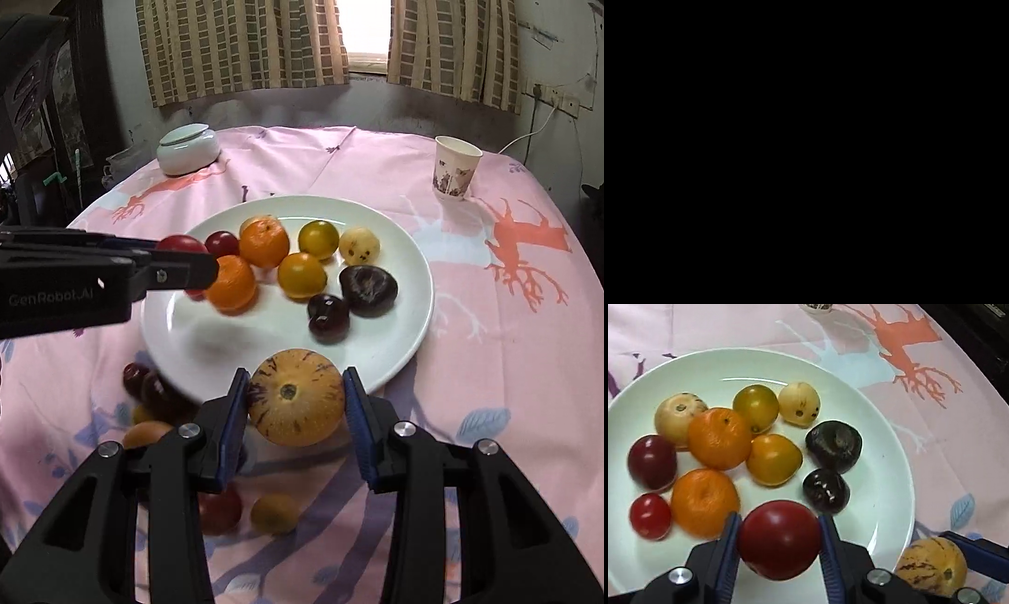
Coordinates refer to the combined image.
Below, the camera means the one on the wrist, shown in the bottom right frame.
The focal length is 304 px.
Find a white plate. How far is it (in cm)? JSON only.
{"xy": [882, 445], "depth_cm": 25.8}
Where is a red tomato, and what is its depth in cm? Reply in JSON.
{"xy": [779, 546], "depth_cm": 10.2}
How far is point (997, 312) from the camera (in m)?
0.824
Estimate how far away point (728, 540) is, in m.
0.100
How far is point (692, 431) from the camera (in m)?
0.201
